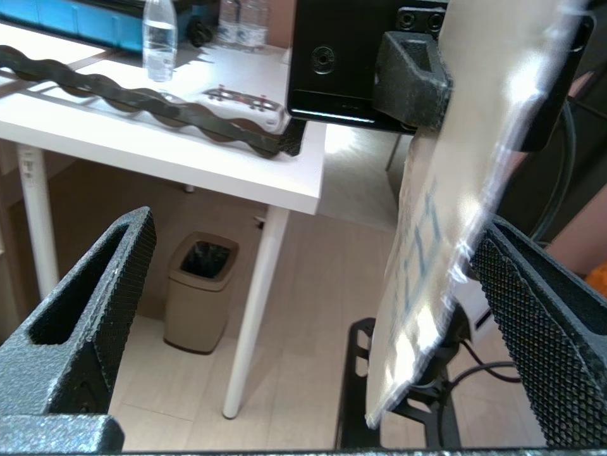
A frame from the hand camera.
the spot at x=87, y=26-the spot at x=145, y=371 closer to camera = the spot at x=87, y=26
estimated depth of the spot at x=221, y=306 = 109.7 cm
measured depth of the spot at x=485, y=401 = 137.7 cm
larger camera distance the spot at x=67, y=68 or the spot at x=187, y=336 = the spot at x=187, y=336
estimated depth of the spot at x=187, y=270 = 109.5 cm
